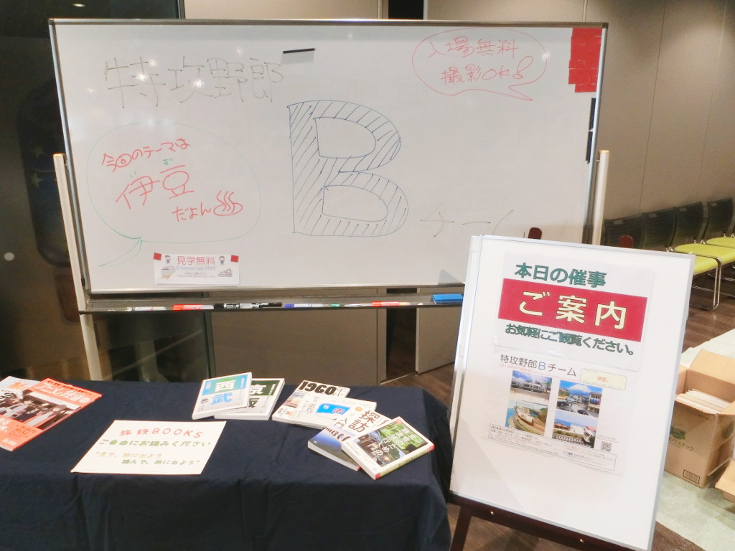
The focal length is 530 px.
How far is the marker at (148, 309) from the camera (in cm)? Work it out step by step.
Opposite edges: (125, 309), (166, 308)
Actual size across the line of sight: about 14.2 cm
Apparent size = sqrt((166 - 125)^2 + (309 - 308)^2) = 41 px
Depth = focal length * actual size / apparent size = 530 * 14.2 / 41 = 183.6 cm
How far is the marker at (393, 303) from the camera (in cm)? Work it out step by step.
Opposite edges: (371, 303), (409, 304)
Actual size across the line of sight: about 13.9 cm
Apparent size = sqrt((409 - 371)^2 + (304 - 303)^2) = 38 px
Depth = focal length * actual size / apparent size = 530 * 13.9 / 38 = 193.9 cm
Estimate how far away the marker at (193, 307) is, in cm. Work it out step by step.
Opposite edges: (172, 307), (213, 307)
Actual size across the line of sight: about 14.8 cm
Apparent size = 213 - 172 = 41 px
Depth = focal length * actual size / apparent size = 530 * 14.8 / 41 = 191.3 cm
